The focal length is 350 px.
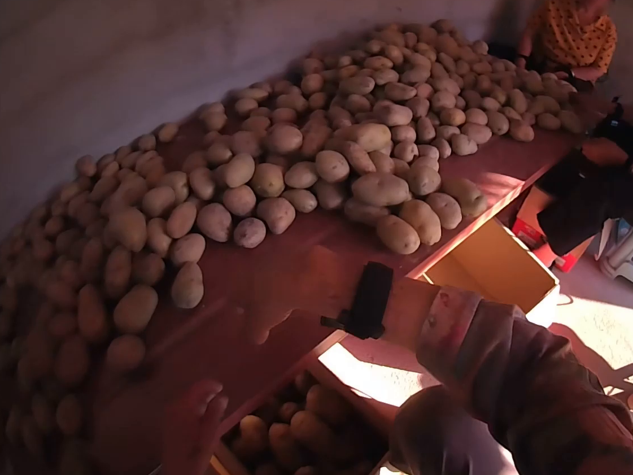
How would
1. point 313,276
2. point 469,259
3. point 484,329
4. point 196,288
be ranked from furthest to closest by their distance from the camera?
1. point 469,259
2. point 196,288
3. point 313,276
4. point 484,329

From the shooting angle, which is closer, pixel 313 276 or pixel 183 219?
pixel 313 276

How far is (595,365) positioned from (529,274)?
0.416 meters

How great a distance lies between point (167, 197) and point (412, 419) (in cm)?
49.7

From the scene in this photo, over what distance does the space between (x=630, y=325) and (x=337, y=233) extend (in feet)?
3.460

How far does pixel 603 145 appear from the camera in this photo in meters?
0.675

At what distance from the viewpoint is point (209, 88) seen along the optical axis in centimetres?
85.8

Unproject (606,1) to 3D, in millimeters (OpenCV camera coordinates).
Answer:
(1117, -1105, 851)

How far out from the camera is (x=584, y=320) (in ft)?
2.722

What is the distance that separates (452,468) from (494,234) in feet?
2.151

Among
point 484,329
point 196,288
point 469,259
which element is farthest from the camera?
point 469,259

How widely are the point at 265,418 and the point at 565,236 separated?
2.905 ft

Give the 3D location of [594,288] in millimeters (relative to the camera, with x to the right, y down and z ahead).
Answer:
(920, 166, 887)

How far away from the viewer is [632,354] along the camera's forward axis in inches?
28.05

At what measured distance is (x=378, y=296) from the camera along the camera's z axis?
246 millimetres

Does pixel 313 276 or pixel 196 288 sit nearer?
pixel 313 276

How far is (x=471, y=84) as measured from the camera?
89.6 centimetres

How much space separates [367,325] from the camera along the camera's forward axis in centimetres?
25.1

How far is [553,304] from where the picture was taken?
666mm

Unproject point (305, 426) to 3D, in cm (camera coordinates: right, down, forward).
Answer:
(-4.1, 34.6, 58.7)

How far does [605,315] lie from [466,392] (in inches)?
39.74

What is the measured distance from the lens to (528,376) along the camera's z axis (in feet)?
0.644
